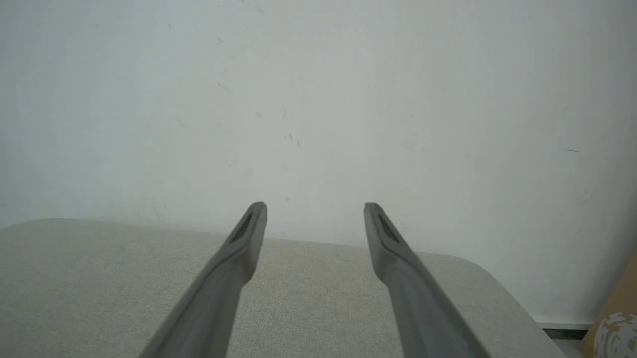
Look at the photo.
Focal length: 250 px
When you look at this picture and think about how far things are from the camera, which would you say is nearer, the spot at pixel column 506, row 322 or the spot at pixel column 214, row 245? the spot at pixel column 506, row 322
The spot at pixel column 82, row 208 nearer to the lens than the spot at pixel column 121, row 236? no
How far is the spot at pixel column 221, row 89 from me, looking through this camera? about 22.2 inches
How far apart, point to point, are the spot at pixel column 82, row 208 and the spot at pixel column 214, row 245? about 22.1 inches
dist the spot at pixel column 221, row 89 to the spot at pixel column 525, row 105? about 26.5 inches
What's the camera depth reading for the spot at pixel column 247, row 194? about 25.3 inches
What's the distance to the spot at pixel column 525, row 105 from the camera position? about 20.0 inches
